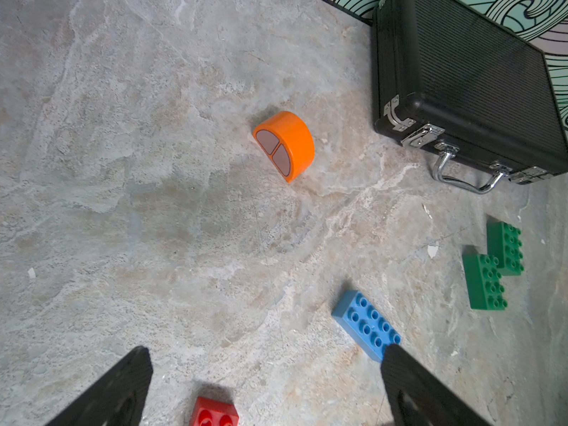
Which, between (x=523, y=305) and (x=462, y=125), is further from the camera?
(x=523, y=305)

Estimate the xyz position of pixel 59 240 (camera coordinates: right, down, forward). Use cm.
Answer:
(-17.4, 2.0, 17.0)

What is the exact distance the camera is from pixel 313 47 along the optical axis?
12.78 inches

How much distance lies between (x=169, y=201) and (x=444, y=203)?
0.353m

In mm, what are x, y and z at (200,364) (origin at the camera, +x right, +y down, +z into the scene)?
(-69, 116, 188)

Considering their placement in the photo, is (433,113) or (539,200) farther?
(539,200)

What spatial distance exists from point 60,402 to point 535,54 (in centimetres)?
70.1

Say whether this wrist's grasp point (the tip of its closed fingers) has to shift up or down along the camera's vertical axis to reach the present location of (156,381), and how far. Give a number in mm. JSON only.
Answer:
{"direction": "down", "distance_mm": 69}

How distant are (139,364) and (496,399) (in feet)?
1.333

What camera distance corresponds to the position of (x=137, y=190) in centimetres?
20.1

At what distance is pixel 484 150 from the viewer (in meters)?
0.339

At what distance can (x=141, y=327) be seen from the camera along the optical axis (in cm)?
17.8

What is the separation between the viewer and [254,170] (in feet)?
0.816

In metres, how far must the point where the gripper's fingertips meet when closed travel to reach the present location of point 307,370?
0.155

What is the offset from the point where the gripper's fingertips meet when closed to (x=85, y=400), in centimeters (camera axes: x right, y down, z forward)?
(-4.9, -0.3, -3.2)

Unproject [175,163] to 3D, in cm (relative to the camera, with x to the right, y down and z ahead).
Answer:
(-10.3, -4.3, 21.9)

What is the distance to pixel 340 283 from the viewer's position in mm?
256

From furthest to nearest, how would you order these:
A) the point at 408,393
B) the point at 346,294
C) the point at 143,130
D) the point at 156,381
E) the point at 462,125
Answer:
the point at 462,125
the point at 346,294
the point at 143,130
the point at 156,381
the point at 408,393

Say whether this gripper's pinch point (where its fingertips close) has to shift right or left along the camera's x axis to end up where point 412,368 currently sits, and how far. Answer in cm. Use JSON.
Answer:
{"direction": "right", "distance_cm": 4.8}

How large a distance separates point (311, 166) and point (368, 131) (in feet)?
0.346

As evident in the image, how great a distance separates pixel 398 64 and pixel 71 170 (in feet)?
1.183

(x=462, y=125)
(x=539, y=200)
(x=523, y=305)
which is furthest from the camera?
(x=539, y=200)

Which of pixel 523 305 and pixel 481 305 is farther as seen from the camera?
pixel 523 305

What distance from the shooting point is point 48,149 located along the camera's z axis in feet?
0.596

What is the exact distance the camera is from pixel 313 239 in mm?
257

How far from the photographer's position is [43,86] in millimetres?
191

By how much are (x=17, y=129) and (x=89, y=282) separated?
0.130 meters
